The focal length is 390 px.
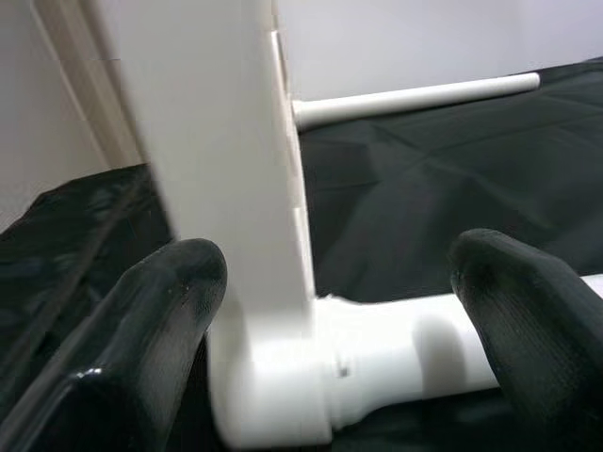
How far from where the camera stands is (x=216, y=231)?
0.118m

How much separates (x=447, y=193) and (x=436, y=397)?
0.182 metres

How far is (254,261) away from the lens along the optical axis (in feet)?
0.400

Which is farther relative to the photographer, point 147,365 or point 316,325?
point 316,325

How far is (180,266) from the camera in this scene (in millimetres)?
78

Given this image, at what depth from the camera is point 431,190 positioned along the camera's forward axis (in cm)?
28.9

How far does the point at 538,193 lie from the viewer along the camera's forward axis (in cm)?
24.8

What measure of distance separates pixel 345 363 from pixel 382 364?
0.47 inches

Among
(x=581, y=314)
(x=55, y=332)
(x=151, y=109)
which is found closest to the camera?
(x=581, y=314)

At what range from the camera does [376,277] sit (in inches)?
8.25

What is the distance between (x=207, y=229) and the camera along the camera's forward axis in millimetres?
117

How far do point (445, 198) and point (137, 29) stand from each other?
229 mm

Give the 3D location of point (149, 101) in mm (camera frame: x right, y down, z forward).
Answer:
(-42, -33, 103)

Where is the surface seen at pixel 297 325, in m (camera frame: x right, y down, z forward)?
(-0.002, 0.034, 0.129)

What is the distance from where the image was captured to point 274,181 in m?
0.114

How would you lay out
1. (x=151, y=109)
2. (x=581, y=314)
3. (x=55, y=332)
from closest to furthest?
(x=581, y=314), (x=151, y=109), (x=55, y=332)

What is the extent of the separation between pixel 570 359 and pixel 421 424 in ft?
0.251

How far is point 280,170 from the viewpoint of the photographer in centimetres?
11.4

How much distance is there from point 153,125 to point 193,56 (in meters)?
0.022

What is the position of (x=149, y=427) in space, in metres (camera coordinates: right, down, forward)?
(-0.025, 0.033, 0.062)

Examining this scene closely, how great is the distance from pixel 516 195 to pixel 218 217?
215 millimetres

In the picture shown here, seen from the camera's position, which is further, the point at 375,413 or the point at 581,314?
the point at 375,413

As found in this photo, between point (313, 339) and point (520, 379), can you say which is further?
point (313, 339)
